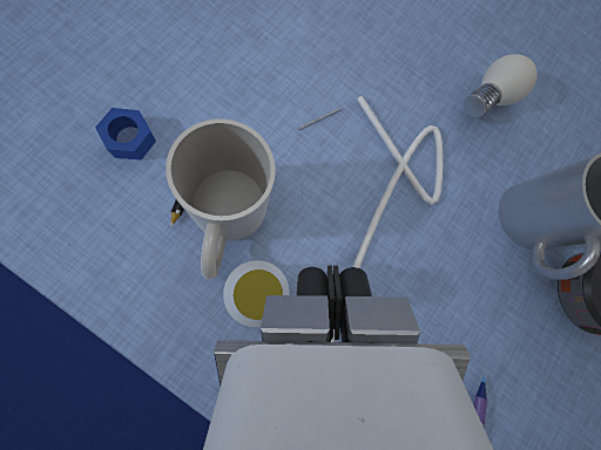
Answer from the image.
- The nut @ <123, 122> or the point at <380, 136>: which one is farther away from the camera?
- the point at <380, 136>
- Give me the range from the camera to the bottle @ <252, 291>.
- about 201 mm
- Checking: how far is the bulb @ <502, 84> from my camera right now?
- about 335 mm
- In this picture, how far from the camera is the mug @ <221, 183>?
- about 307 mm
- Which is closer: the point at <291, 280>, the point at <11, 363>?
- the point at <291, 280>
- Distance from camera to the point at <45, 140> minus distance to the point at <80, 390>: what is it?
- about -543 mm
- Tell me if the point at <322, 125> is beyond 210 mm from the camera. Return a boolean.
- true
